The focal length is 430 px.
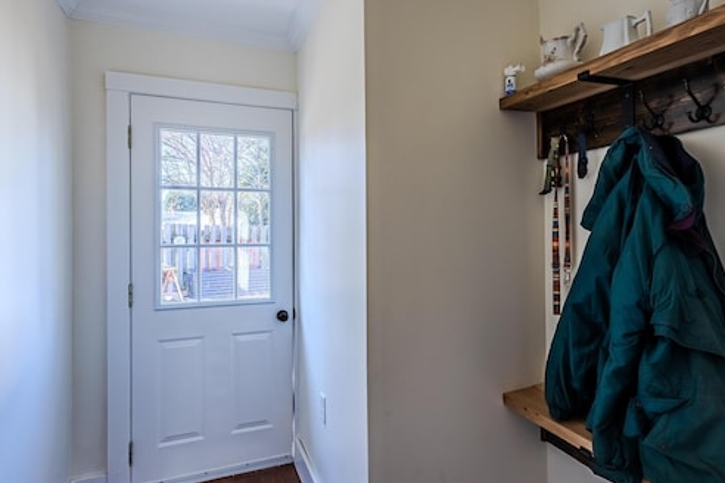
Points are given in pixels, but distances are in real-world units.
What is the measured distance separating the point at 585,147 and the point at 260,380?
198cm

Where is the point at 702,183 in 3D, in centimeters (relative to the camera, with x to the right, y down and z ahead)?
(86, -15, 103)

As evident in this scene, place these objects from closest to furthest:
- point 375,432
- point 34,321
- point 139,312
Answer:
point 375,432 < point 34,321 < point 139,312

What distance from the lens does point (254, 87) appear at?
7.76 ft

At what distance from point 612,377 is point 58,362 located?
7.03 ft

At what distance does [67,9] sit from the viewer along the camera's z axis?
2009 millimetres

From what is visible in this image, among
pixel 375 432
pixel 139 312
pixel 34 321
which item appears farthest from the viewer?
pixel 139 312

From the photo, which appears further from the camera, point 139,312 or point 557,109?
point 139,312

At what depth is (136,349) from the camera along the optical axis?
2210 mm

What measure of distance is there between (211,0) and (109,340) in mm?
1721

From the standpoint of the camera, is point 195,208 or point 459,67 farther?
point 195,208

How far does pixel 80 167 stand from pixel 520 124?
2041mm

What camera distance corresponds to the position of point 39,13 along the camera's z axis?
172 cm

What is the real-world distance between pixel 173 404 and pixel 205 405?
0.52ft

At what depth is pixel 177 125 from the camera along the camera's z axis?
2247 millimetres

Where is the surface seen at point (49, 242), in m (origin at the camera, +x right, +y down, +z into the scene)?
(-1.30, 0.00, 1.84)

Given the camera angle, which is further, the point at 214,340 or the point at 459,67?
the point at 214,340

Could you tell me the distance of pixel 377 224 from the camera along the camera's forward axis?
4.56 ft

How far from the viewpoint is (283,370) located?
245 centimetres

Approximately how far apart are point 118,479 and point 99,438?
0.22 m

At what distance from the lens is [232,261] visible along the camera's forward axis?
2353mm

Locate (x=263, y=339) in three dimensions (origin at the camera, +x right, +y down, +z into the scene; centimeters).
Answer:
(-55, 54, 241)

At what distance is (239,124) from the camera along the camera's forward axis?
2.34 metres
